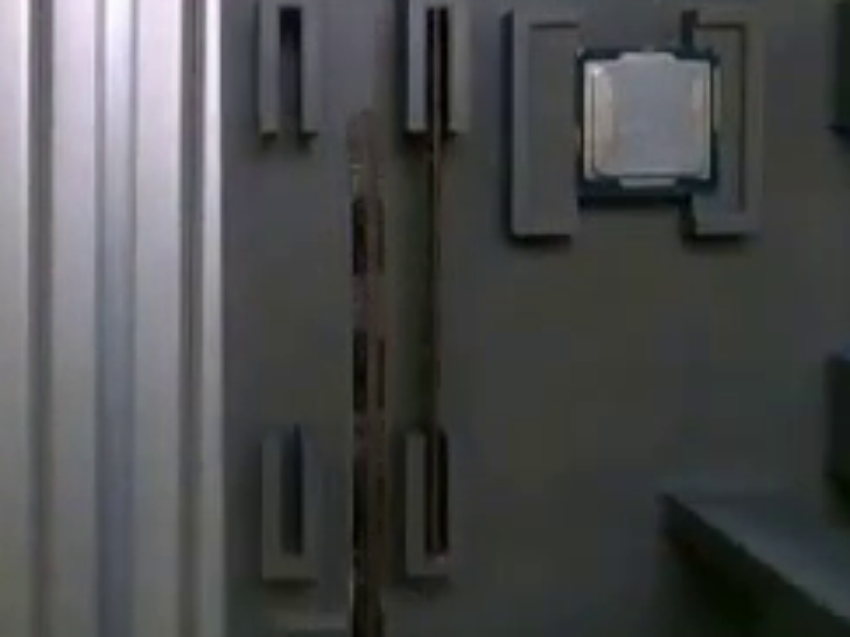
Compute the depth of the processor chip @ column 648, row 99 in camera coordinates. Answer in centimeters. about 34.5 centimeters
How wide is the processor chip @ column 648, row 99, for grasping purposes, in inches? about 1.3 inches
